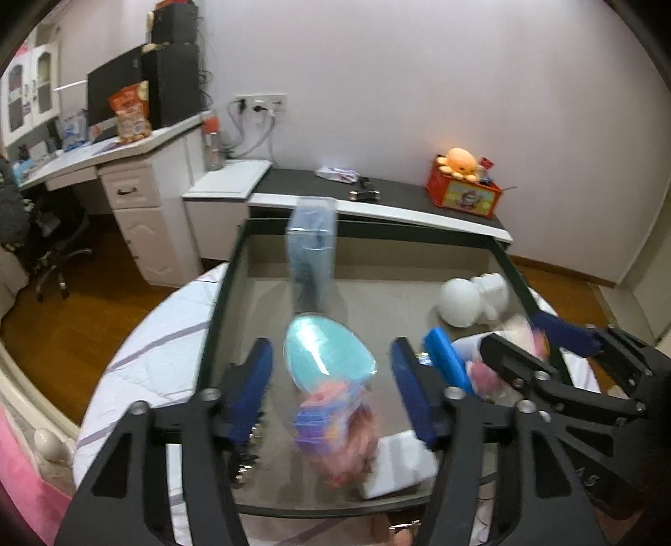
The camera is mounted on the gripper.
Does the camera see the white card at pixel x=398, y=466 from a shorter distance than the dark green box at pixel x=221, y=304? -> Yes
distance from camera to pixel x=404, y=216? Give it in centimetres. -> 96.0 centimetres
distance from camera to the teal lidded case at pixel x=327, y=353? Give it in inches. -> 6.5 inches
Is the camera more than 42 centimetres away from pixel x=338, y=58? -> Yes
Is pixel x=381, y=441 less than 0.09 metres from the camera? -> No
